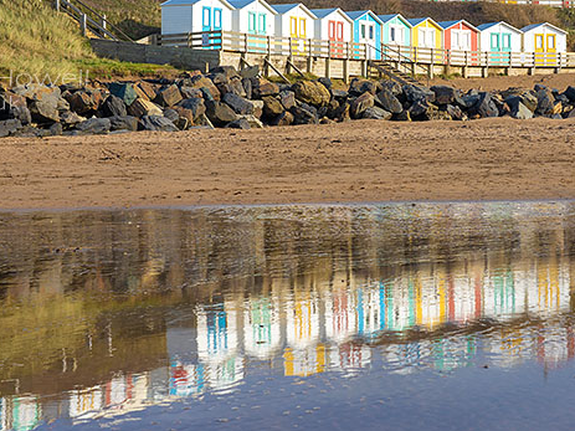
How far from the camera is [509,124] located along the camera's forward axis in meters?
29.3

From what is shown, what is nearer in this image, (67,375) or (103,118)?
(67,375)

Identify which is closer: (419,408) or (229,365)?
(419,408)

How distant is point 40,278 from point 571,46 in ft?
234

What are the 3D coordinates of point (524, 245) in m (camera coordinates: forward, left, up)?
(9.49, -2.29, -0.29)

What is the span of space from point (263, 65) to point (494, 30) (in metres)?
27.4

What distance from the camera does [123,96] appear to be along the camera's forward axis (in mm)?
29220

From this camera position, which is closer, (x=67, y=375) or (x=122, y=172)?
(x=67, y=375)

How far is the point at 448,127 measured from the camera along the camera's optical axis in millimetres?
28506

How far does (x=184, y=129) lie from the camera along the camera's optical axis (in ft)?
90.6

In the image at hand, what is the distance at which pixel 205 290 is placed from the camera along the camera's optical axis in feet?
25.1

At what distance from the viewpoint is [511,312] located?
6478 mm

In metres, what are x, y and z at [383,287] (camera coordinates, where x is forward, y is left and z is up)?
(7.51, -0.72, -0.54)

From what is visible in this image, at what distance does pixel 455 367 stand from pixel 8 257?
18.8 ft

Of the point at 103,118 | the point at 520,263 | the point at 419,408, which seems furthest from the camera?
the point at 103,118

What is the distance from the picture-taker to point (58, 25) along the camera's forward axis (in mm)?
49106

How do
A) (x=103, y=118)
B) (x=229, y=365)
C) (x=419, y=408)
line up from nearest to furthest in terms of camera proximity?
(x=419, y=408)
(x=229, y=365)
(x=103, y=118)

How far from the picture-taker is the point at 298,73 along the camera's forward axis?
48961 millimetres

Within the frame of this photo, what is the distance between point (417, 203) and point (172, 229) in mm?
4019

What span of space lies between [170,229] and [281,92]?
21748 millimetres

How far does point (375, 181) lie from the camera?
16545mm

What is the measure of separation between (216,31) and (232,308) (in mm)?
45895

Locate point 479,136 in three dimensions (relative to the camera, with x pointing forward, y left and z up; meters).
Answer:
(24.18, -4.74, 1.96)
